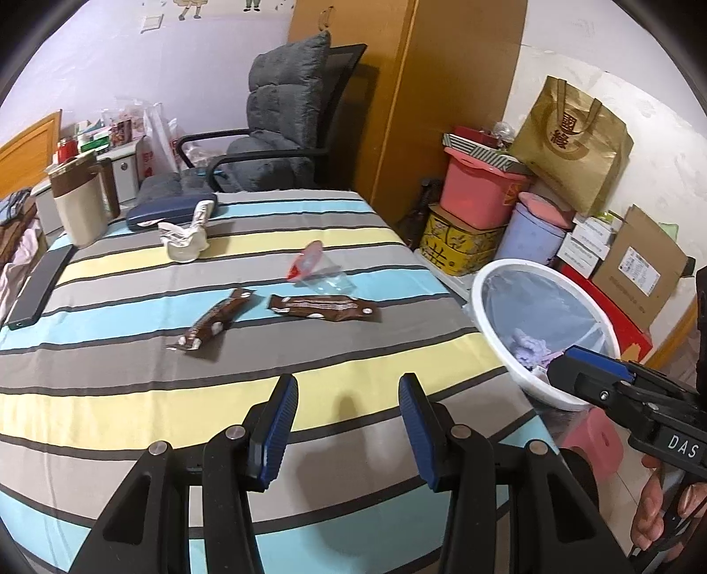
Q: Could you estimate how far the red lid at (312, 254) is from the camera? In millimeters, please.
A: 241 mm
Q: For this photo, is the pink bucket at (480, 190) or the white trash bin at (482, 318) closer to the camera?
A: the white trash bin
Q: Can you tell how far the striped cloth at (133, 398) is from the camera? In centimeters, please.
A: 13.9 cm
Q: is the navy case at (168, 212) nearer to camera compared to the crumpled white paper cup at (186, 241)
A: no
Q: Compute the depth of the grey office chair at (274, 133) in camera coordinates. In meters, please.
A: 0.568 m
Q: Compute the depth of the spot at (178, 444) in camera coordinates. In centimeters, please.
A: 12.8 cm
